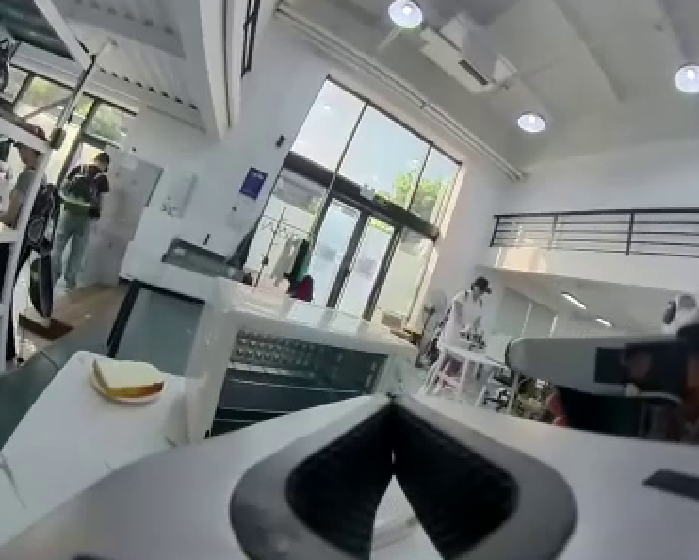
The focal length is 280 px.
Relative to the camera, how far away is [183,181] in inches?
147.65

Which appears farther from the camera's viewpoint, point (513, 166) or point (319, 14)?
point (513, 166)

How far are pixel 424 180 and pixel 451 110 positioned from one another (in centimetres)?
150.4

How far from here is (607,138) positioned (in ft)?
12.031

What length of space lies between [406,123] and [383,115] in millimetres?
472

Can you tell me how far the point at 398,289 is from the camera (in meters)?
5.568

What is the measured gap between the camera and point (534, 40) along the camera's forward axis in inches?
120.45

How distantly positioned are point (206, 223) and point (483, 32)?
524.1cm

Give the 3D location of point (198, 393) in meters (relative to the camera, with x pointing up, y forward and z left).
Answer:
(-0.198, 0.464, 0.263)

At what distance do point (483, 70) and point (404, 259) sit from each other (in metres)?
3.637

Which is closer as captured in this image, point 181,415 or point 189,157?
point 181,415

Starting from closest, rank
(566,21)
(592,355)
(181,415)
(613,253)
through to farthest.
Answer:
1. (592,355)
2. (181,415)
3. (566,21)
4. (613,253)

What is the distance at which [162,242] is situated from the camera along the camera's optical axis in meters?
3.707

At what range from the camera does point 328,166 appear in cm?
471.7

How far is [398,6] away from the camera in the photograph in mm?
2992

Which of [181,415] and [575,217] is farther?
[575,217]

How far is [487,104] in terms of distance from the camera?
4.850 meters

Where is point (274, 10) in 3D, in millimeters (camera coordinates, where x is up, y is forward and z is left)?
(4218, 3393, 1344)

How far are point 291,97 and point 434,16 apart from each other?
107.80 inches

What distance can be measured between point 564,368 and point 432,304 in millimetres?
5543

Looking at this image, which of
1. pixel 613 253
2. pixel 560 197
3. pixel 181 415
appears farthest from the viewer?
pixel 560 197

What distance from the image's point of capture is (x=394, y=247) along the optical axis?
17.771 feet

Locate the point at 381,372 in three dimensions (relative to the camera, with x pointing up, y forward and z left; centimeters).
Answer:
(-20.3, 61.2, -6.7)
